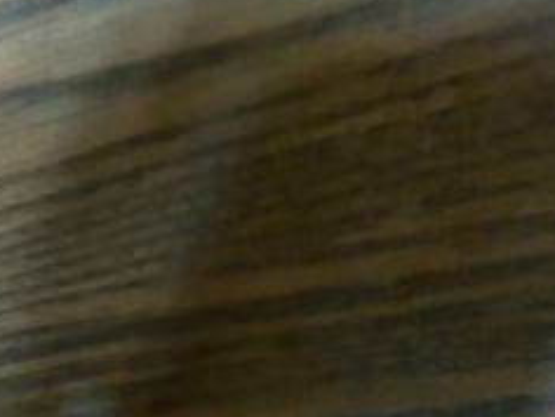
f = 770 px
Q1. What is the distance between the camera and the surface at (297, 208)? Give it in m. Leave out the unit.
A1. 0.087

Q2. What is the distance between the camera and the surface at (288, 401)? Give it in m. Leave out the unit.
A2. 0.093

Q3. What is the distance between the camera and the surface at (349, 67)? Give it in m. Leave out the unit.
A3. 0.083

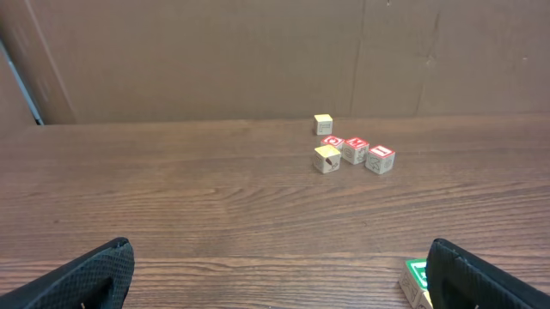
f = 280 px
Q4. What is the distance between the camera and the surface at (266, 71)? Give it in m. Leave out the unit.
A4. 0.582

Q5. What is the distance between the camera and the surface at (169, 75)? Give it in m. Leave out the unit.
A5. 0.597

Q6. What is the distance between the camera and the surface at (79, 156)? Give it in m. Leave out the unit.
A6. 0.501

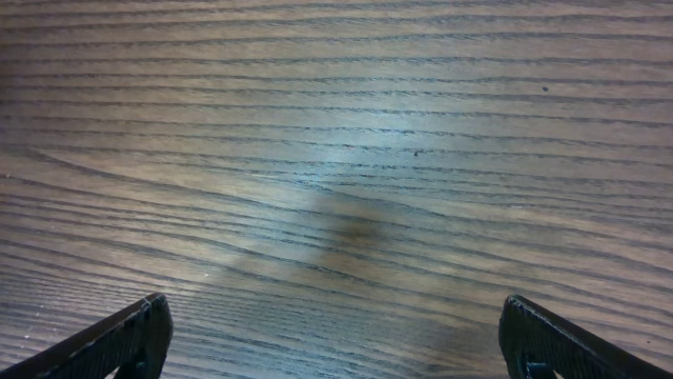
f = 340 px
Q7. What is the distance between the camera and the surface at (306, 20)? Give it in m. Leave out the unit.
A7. 0.160

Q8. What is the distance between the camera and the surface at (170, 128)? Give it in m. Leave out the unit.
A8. 0.159

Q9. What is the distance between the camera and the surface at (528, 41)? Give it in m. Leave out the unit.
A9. 0.156

